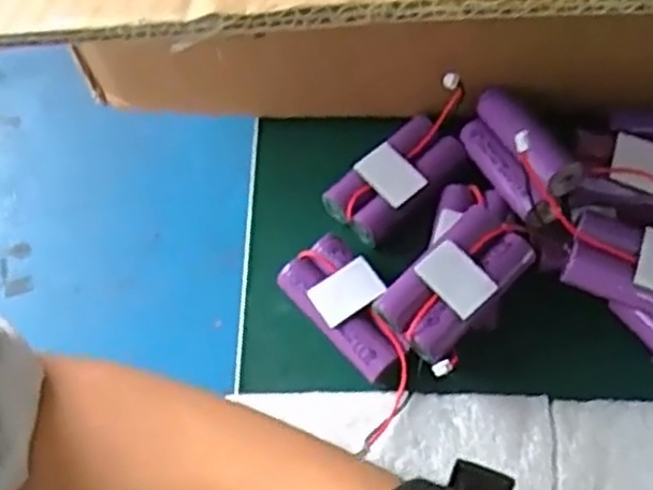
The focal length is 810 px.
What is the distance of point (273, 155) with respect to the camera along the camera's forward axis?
1.372 feet

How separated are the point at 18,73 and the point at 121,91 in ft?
3.306

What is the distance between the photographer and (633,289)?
33.6 centimetres

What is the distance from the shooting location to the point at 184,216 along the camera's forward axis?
1.189m

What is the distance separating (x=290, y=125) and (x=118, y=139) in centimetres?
86.9

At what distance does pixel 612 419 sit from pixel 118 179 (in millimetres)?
988

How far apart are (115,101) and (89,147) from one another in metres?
0.864

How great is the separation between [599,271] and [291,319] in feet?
0.459

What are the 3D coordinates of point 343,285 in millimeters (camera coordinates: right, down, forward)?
(7, 18, 365)

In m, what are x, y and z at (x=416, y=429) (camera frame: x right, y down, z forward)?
(0.037, 0.077, 0.342)

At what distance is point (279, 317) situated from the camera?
1.263ft

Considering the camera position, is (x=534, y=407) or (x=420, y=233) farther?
(x=420, y=233)

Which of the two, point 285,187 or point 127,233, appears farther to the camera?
point 127,233

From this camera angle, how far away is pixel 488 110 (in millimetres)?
386

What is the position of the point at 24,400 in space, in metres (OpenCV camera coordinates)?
(-0.112, 0.057, 0.303)

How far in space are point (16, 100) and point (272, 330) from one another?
43.25 inches

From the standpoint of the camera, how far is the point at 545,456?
13.18 inches

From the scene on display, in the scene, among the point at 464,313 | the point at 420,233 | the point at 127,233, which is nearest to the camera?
the point at 464,313

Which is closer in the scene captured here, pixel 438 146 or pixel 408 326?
pixel 408 326

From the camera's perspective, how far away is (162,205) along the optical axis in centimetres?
119.5

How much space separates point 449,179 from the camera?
386 mm

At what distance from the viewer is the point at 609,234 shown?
351 mm

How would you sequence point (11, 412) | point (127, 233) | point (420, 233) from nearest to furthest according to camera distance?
point (11, 412) → point (420, 233) → point (127, 233)
